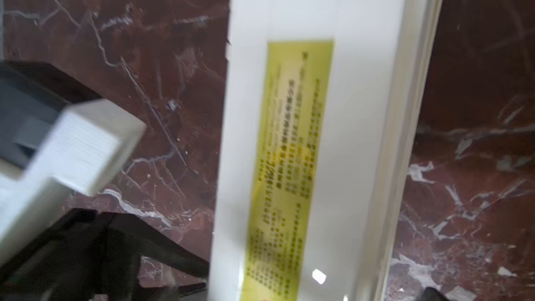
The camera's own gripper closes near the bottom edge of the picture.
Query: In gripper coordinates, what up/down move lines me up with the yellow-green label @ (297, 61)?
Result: up: 0.074 meters
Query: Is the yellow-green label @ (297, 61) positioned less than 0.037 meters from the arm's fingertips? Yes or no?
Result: no
